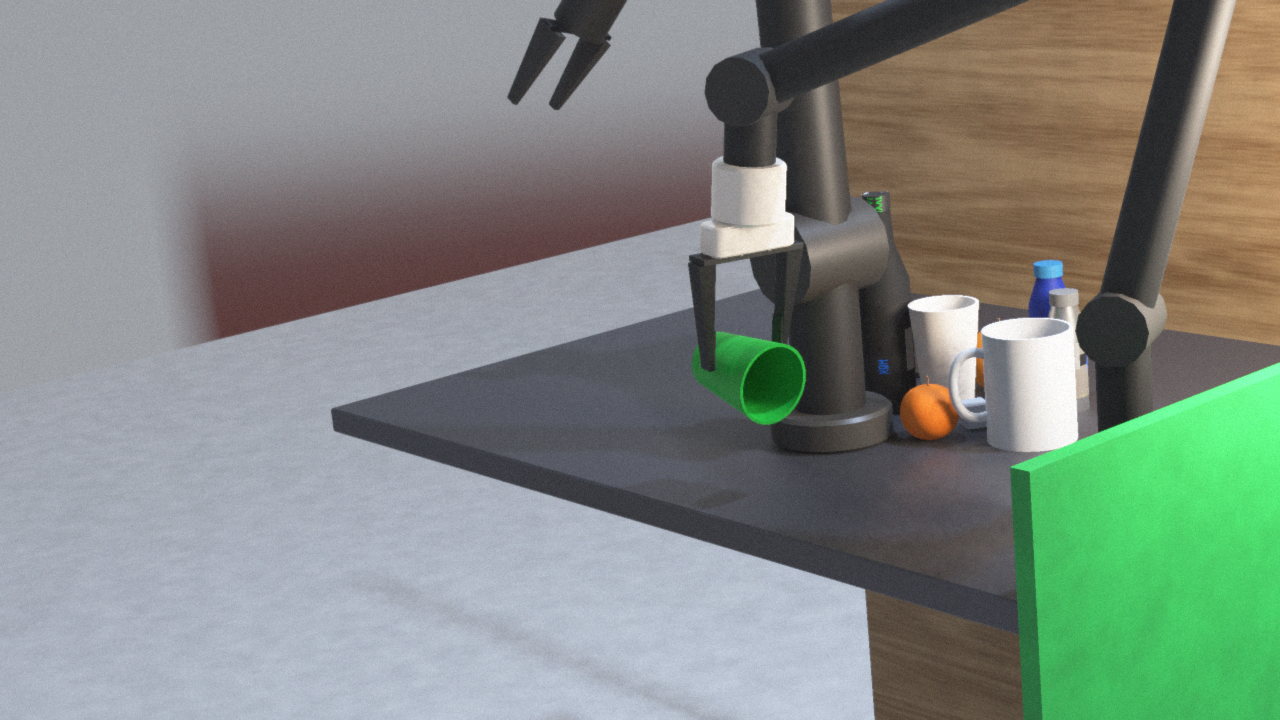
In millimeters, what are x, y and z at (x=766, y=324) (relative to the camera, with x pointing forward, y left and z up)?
(2706, -163, 46)

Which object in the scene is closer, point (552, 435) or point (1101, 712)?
point (1101, 712)

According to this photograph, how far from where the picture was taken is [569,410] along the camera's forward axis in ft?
7.843

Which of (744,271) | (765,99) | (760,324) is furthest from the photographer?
(744,271)

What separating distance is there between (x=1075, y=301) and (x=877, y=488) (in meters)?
0.331

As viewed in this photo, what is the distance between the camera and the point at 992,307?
2679mm

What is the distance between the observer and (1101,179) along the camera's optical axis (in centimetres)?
262.9

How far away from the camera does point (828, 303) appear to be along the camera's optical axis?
211.7 centimetres

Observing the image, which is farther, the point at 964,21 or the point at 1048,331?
the point at 1048,331

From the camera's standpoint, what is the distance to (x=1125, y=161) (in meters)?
2.594

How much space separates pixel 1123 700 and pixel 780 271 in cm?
52.0

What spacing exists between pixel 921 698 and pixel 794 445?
42.61 inches

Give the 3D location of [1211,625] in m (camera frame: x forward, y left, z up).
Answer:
(1.820, -0.495, -0.230)

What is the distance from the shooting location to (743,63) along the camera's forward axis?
6.181 ft

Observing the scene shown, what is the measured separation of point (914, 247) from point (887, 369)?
2.234 feet

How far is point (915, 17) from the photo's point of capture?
5.952ft

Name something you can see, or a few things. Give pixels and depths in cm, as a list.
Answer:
- cup (754, 376): 203.8 cm
- bottle (887, 320): 224.4 cm

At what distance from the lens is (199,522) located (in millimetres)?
4912
